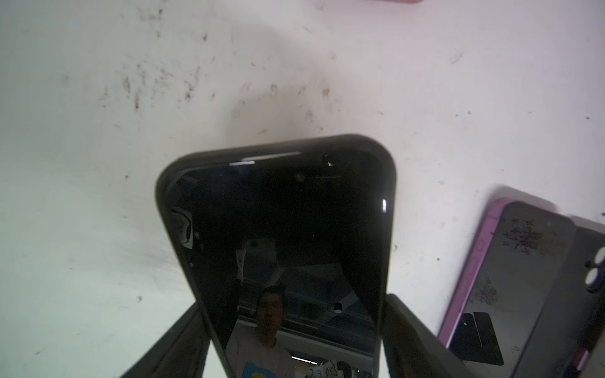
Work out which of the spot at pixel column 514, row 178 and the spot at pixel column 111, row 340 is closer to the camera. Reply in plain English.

The spot at pixel column 111, row 340 sits closer.

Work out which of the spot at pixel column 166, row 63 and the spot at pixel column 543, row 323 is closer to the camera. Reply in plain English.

The spot at pixel column 166, row 63 sits closer.

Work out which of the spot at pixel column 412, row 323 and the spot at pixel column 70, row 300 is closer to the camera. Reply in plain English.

The spot at pixel column 412, row 323 sits closer.

